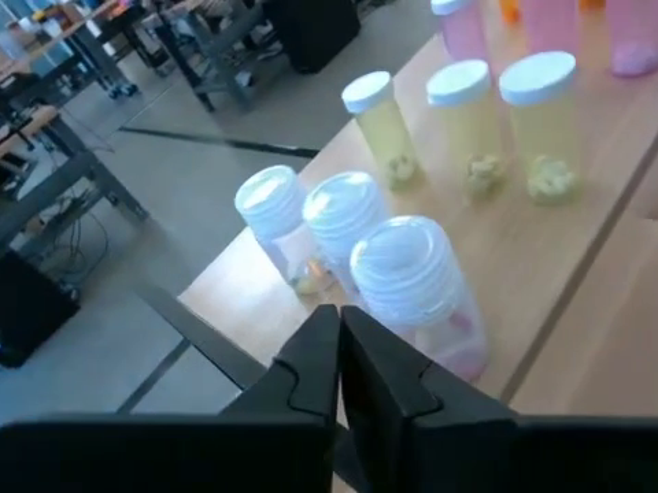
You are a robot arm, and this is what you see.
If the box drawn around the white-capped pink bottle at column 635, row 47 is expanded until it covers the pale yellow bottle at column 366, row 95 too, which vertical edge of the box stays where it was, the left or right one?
right
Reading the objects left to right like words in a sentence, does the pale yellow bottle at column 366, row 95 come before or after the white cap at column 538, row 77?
before
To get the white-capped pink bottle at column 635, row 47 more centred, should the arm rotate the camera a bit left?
no
